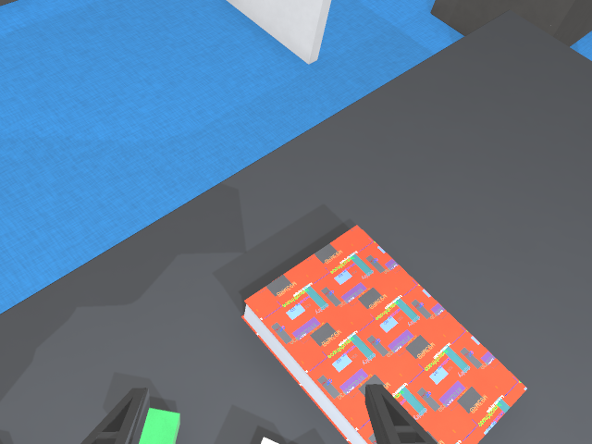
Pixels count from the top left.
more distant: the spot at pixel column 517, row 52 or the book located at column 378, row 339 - The spot at pixel column 517, row 52
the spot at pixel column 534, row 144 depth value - 760 millimeters
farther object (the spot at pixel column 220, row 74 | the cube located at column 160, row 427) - The spot at pixel column 220, row 74
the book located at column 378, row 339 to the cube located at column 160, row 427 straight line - 201 millimeters
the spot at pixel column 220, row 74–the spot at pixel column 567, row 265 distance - 1422 millimeters
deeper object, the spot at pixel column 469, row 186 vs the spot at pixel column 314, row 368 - The spot at pixel column 469, row 186
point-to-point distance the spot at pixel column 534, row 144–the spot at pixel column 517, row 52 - 200 millimeters
